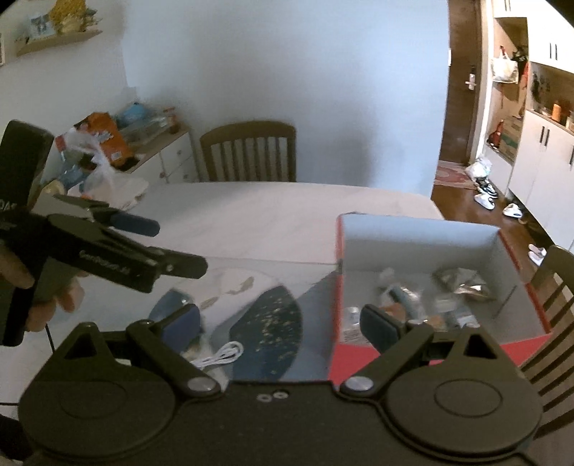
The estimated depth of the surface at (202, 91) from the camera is 105.8 centimetres.
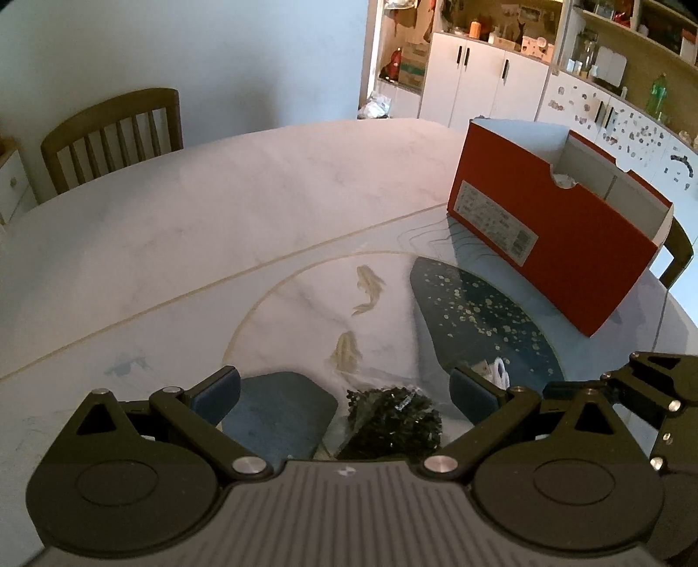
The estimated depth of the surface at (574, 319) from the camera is 24.2 centimetres.
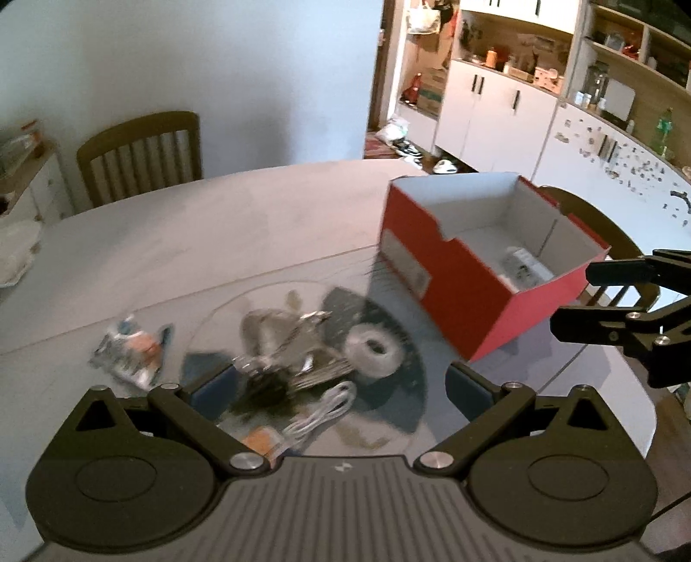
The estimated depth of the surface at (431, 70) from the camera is 222.7 centimetres.
